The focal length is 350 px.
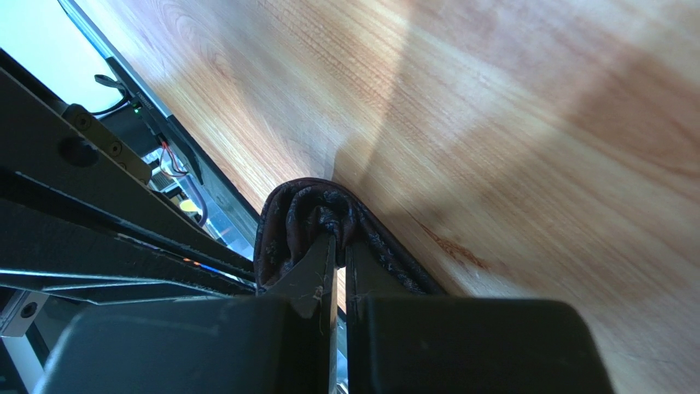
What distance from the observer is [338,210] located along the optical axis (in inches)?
5.36

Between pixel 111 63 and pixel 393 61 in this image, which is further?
pixel 111 63

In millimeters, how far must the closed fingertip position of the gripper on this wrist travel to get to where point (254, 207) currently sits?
194

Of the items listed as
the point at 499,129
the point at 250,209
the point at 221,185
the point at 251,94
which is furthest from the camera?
the point at 221,185

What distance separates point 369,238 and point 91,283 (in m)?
0.097

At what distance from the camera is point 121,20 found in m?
0.284

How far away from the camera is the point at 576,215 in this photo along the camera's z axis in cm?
6.5

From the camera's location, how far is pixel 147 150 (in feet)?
1.414

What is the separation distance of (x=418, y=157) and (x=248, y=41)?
80 mm

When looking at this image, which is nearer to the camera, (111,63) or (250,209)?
(250,209)

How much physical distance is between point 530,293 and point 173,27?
206 mm

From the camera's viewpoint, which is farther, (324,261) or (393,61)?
(324,261)

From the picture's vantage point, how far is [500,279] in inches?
3.78

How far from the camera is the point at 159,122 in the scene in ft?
1.351

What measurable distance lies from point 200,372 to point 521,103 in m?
0.061

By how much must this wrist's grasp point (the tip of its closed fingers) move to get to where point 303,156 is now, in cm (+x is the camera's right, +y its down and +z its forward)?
(-1.7, -3.4, 0.4)

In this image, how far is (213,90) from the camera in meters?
0.198

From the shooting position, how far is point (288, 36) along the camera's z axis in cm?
10.5

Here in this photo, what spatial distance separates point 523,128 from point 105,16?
395 mm

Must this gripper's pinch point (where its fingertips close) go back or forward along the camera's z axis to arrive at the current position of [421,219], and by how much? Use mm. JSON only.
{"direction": "back", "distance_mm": 40}

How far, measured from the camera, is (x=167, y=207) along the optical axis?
4.37 inches

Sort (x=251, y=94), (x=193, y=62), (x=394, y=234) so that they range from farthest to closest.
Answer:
(x=193, y=62)
(x=251, y=94)
(x=394, y=234)

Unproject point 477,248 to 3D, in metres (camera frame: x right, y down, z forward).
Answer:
(0.036, 0.014, 0.096)

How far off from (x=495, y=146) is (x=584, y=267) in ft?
0.101

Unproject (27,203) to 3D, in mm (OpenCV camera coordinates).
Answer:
(-85, 2, 93)

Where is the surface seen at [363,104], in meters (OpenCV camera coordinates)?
(0.005, -0.025, 0.096)

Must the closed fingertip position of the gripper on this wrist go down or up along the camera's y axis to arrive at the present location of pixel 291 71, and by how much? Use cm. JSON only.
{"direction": "up", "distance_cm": 5.8}
